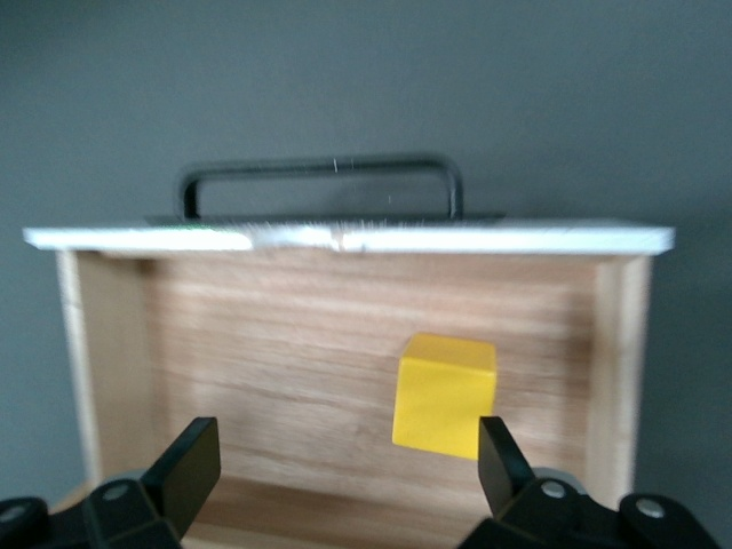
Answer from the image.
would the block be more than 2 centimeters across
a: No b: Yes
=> b
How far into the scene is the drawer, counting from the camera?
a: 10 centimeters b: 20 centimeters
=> b
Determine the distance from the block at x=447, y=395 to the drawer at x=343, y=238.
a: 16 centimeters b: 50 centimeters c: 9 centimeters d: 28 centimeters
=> c
